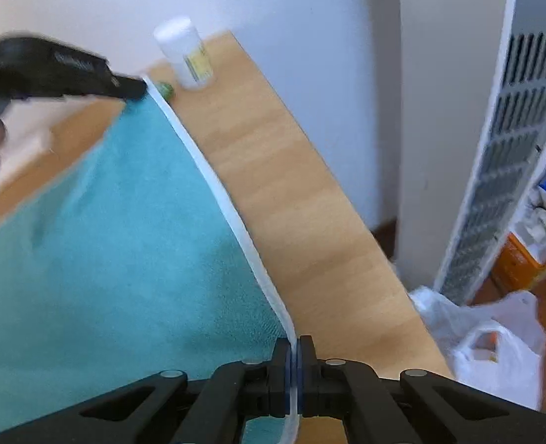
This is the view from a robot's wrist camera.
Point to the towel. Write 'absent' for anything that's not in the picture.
<103, 256>
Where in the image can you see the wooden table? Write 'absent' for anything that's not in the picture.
<301, 215>
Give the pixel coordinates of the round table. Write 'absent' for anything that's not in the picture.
absent
